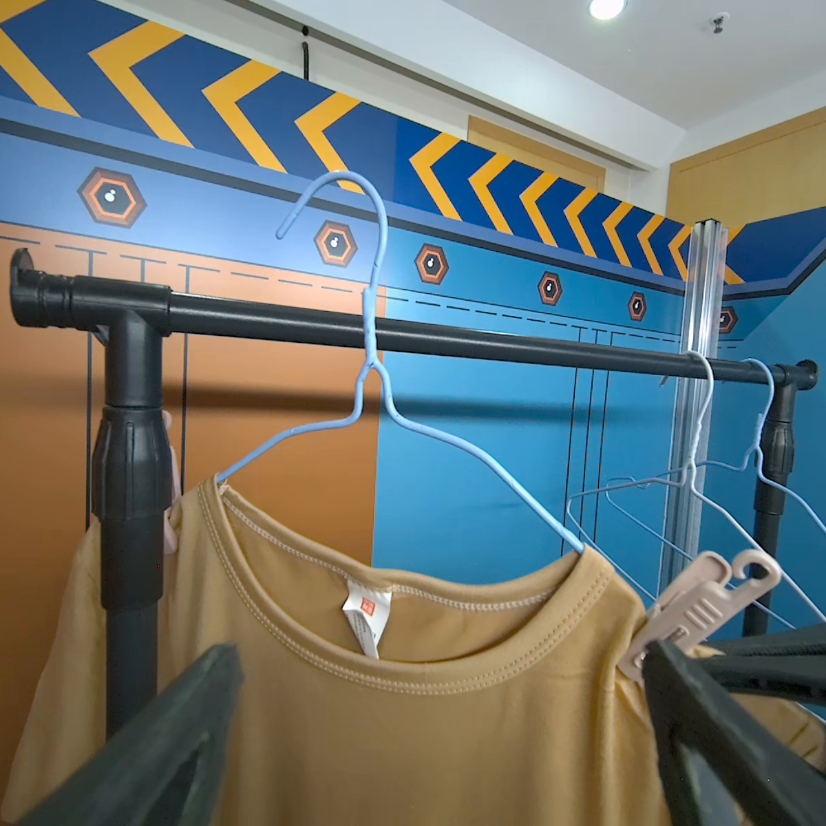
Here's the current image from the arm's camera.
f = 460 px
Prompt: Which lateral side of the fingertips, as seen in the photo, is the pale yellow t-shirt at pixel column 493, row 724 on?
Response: right

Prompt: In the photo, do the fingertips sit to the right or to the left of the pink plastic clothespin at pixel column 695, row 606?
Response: left

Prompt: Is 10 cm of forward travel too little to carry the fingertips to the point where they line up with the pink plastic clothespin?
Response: no

